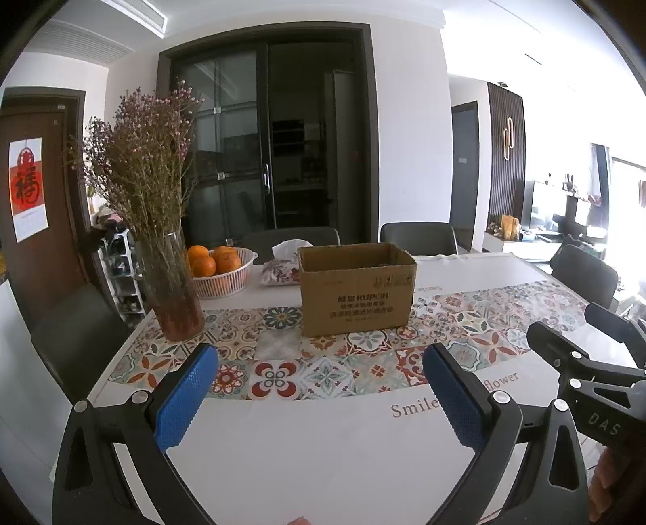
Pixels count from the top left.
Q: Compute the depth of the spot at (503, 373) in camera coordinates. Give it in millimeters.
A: 359 millimeters.
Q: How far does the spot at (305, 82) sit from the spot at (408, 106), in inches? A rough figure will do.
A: 32 inches.
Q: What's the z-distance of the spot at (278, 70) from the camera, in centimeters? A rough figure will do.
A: 142 centimeters.
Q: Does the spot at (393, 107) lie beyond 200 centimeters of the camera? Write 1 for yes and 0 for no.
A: 0
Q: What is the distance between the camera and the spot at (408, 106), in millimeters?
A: 1353 millimeters.
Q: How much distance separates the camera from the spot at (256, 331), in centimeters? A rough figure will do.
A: 54 centimeters.
